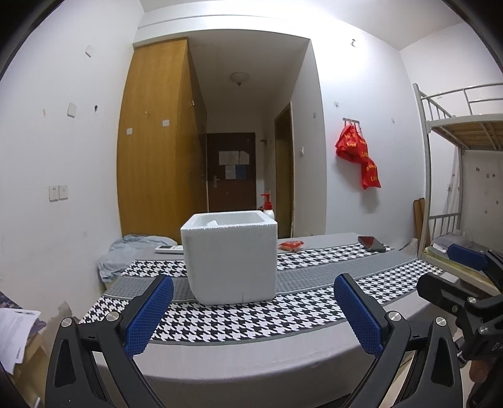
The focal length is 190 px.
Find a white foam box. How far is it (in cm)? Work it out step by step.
Location: (231, 259)
Edge pixels: (185, 260), (277, 255)
Apparent size = √((277 - 185)² + (260 - 255)²) = 92 px
Real size ≈ 17.0 cm
Depth = focal length × real size / apparent size = 190 × 17.0 / 92 = 35.1 cm
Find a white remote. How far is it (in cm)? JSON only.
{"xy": [170, 249], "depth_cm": 64.0}
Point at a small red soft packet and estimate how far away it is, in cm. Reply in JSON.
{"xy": [291, 245], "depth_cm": 64.9}
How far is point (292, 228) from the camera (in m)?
2.492
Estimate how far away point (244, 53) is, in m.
1.687
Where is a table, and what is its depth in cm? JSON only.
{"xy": [251, 355], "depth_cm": 22.9}
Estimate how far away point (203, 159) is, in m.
3.575
